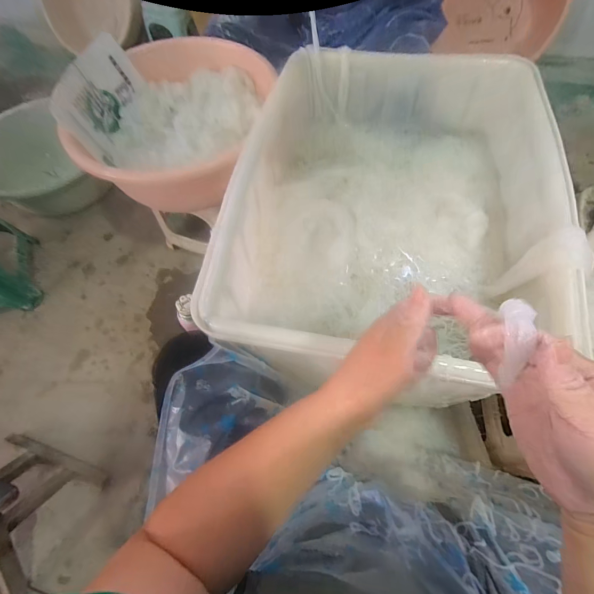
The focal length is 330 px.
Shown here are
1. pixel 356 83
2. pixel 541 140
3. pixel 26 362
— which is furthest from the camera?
pixel 26 362

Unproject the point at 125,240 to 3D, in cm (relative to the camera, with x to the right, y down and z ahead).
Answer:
(-59.7, -19.6, 114.0)

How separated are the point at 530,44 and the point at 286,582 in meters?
2.087

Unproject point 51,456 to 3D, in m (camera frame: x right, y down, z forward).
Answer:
(-0.618, 0.401, 0.827)

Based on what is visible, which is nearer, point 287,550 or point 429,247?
point 287,550

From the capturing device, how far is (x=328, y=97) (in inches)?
31.27

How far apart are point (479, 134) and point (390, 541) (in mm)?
866

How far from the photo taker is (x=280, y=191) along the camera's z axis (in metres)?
0.714

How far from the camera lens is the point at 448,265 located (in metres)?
0.616

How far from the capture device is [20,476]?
2.558 feet

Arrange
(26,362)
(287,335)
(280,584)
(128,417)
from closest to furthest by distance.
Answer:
1. (280,584)
2. (287,335)
3. (128,417)
4. (26,362)

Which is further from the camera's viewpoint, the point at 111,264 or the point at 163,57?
the point at 111,264

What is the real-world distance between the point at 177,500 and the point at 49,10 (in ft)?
8.433

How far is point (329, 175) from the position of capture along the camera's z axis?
2.451ft

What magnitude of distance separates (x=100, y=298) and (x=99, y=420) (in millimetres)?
375

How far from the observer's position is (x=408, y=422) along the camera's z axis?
719mm

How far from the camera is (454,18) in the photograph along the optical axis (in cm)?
146.1

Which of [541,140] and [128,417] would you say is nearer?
[541,140]

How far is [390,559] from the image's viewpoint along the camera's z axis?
0.339 m

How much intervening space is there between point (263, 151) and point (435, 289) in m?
0.425

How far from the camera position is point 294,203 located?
0.691 metres

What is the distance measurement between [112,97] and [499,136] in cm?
92.3

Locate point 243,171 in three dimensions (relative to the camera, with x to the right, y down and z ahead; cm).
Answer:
(-9.3, -21.9, 57.0)
